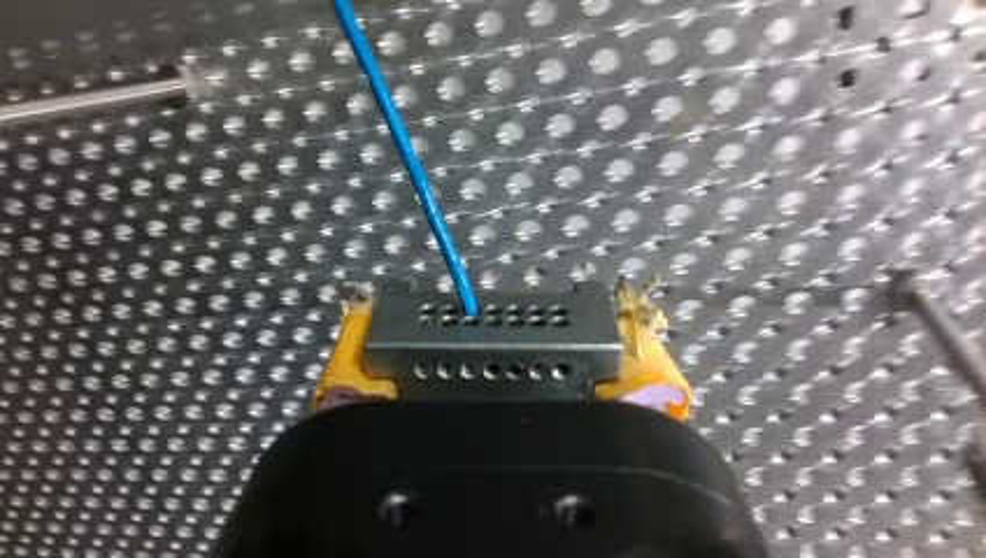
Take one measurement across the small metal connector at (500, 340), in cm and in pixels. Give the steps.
True size ≈ 4.4 cm
Opposite edges: (366, 340), (619, 340)
Apparent size = 619 - 366 = 253 px
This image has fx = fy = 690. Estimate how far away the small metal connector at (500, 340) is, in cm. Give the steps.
Distance = focal length × true size / apparent size = 690 × 4.4 / 253 = 12.0 cm
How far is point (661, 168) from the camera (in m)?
0.26
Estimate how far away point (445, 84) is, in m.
0.27
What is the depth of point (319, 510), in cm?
7.4
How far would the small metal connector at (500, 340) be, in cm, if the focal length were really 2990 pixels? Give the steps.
Distance = focal length × true size / apparent size = 2990 × 4.4 / 253 = 52.0 cm
